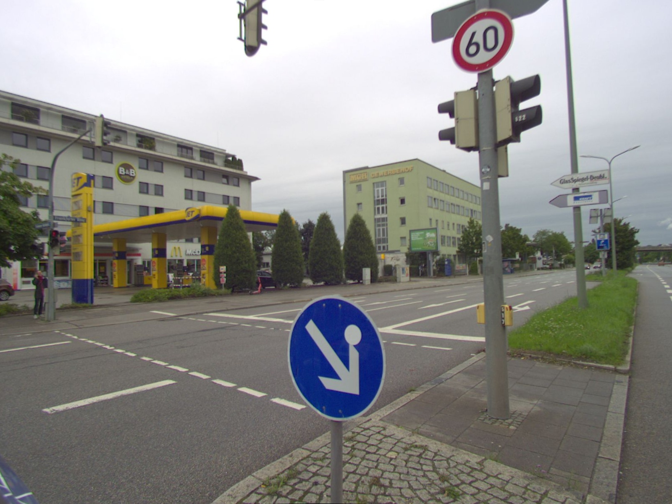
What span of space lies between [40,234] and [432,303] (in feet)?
56.1

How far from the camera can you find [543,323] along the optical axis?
8682 mm

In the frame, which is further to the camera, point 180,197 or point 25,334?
point 180,197

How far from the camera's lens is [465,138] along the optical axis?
4199 millimetres

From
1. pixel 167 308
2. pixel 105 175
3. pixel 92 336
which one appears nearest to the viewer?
pixel 92 336

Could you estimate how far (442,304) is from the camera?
17.4 metres

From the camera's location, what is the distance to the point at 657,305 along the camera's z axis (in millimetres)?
14757

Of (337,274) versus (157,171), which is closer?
(337,274)

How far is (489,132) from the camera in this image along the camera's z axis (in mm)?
4120

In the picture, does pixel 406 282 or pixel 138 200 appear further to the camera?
pixel 138 200

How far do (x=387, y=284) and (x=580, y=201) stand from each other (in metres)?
28.4

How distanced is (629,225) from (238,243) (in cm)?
6623

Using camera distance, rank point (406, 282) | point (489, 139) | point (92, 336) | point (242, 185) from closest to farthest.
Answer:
1. point (489, 139)
2. point (92, 336)
3. point (406, 282)
4. point (242, 185)

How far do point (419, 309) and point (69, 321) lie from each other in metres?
12.6

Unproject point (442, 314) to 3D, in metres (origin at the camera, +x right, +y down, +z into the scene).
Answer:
(3.40, 1.94, 13.55)

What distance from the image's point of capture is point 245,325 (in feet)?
41.0

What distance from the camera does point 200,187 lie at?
5470 cm

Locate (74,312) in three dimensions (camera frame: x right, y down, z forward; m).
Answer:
(-10.81, 2.44, 16.99)

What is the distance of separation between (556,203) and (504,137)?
7453mm

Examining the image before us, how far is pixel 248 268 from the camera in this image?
25.3 meters

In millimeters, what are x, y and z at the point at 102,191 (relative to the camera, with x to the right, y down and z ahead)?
(-25209, -6367, 44335)

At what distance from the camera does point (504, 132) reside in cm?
406

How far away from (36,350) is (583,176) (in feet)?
43.5
